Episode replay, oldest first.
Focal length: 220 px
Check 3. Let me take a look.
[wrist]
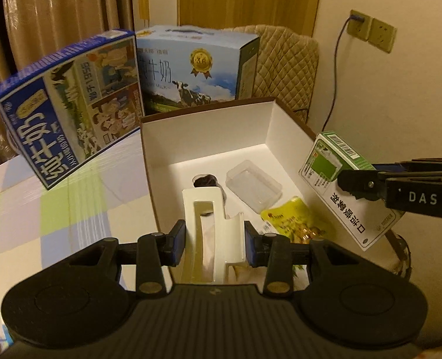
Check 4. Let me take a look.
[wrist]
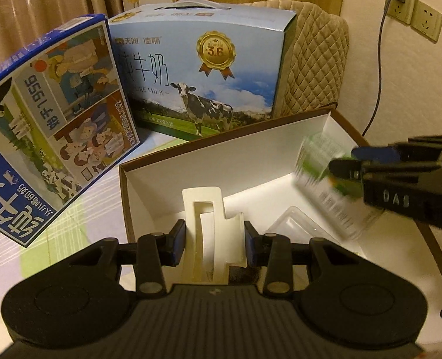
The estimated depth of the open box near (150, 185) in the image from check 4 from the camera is 213 millimetres.
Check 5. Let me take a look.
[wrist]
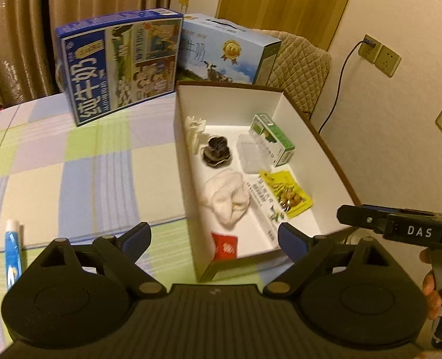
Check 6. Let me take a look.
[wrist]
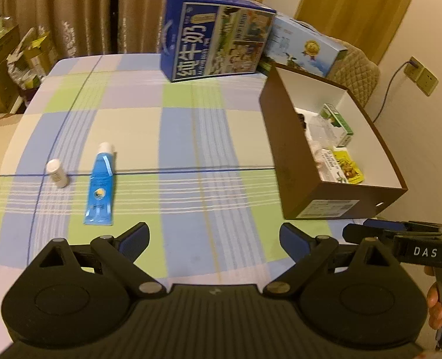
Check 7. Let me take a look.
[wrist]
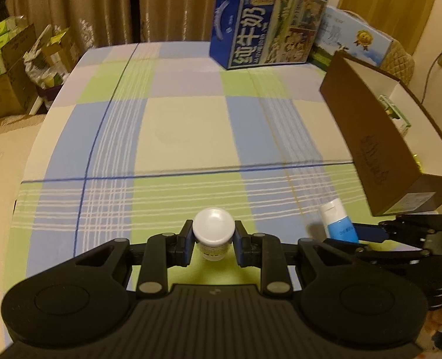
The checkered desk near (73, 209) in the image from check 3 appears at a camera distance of 326 millimetres.
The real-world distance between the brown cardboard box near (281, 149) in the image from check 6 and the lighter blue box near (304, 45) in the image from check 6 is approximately 354 millimetres.
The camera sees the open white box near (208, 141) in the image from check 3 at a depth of 394 millimetres.
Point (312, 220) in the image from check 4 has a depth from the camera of 270 millimetres.
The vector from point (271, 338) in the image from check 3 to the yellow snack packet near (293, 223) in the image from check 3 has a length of 299 millimetres.
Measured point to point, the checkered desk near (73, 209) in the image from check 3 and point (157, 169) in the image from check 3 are 176 millimetres apart.
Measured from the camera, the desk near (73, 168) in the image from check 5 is 353 millimetres away.
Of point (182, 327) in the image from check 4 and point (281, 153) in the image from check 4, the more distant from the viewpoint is point (281, 153) in the image from check 4.
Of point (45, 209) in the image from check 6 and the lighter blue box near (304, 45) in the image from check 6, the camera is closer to point (45, 209) in the image from check 6.
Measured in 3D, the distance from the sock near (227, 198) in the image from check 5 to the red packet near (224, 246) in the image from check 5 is 72 millimetres.
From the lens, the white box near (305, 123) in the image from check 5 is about 406 millimetres away.
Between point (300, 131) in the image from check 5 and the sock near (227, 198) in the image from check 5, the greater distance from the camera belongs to point (300, 131) in the image from check 5.
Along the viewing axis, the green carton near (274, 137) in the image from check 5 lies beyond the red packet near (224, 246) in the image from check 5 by 130 millimetres.
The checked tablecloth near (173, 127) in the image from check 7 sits 333 millimetres from the camera.
